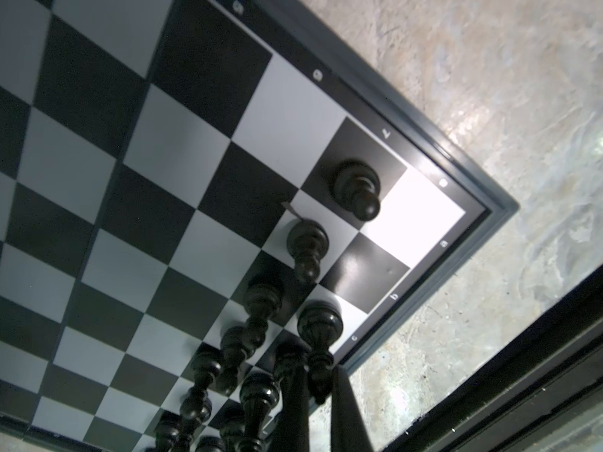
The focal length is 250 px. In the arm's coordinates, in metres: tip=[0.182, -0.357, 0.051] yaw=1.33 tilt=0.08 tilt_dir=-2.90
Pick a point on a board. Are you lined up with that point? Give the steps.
Board: at (152, 121)
Where the gripper would land: (313, 379)
Gap right in the image ~ -0.053 m
Gap up in the image ~ 0.083 m
Image right, in the arm's axes = (cos(yaw), sin(yaw)) = (cos(1.33), sin(1.33)) = (0.238, 0.971)
Image up, in the arm's axes = (-sin(yaw), cos(yaw)) = (-0.971, 0.238)
Move = gap right * image right + gap up * image up = -0.053 * (0.238, 0.971) + 0.083 * (-0.971, 0.238) = (-0.093, -0.032) m
Target = tip + move = (0.182, -0.357) + (-0.093, -0.032) = (0.089, -0.389) m
Distance to move = sqrt((-0.093)**2 + (-0.032)**2) = 0.098 m
Lined up (within 0.02 m)? 0.098 >= 0.02, so no
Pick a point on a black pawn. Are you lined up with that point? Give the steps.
Black pawn: at (350, 181)
Where the gripper would land: (313, 379)
Gap right in the image ~ 0.012 m
Gap up in the image ~ 0.065 m
Image right, in the arm's axes = (cos(yaw), sin(yaw)) = (cos(1.33), sin(1.33)) = (0.238, 0.971)
Image up, in the arm's axes = (-sin(yaw), cos(yaw)) = (-0.971, 0.238)
Move = gap right * image right + gap up * image up = 0.012 * (0.238, 0.971) + 0.065 * (-0.971, 0.238) = (-0.060, 0.027) m
Target = tip + move = (0.182, -0.357) + (-0.060, 0.027) = (0.122, -0.330) m
Distance to move = sqrt((-0.060)**2 + 0.027**2) = 0.066 m
Lined up (within 0.02 m)? 0.066 >= 0.02, so no
